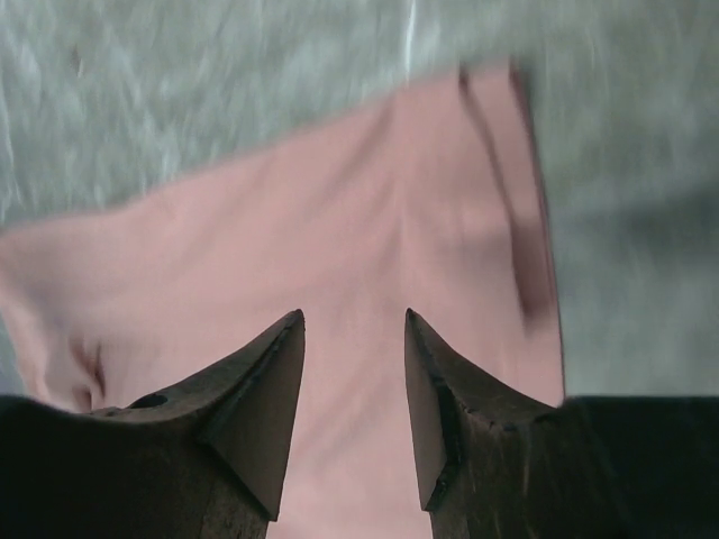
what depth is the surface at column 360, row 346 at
around 24.1 centimeters
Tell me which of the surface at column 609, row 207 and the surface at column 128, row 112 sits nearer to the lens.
the surface at column 609, row 207
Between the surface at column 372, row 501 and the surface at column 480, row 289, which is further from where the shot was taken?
the surface at column 372, row 501
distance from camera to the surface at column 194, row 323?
around 32.0 centimeters
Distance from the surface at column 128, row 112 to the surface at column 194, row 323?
around 14.8 centimeters
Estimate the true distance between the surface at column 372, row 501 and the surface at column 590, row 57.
around 27.1 centimeters
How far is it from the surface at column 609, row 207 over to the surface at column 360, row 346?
around 14.0 centimeters
